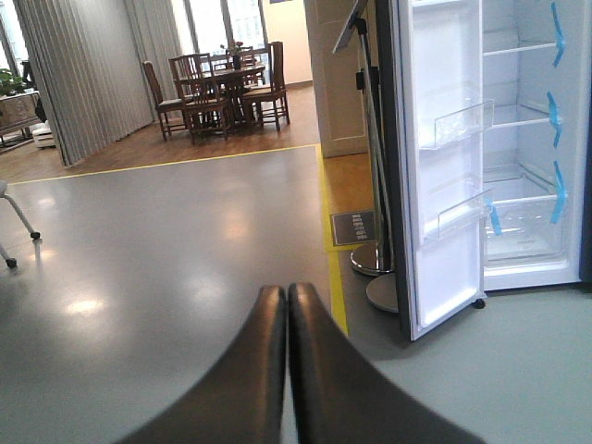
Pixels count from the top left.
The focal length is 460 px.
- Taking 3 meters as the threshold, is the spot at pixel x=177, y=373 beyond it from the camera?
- no
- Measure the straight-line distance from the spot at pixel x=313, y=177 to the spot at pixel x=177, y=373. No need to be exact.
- About 2.2 meters apart.
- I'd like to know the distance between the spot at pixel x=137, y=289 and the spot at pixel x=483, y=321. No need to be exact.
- Just about 1.5 meters.
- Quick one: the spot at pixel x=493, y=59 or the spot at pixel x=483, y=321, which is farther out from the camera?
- Probably the spot at pixel x=493, y=59.
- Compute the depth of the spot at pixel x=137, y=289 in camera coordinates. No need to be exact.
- The camera is 2.2 meters from the spot at pixel x=137, y=289.
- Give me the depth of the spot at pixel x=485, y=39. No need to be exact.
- It's about 1.8 meters away.
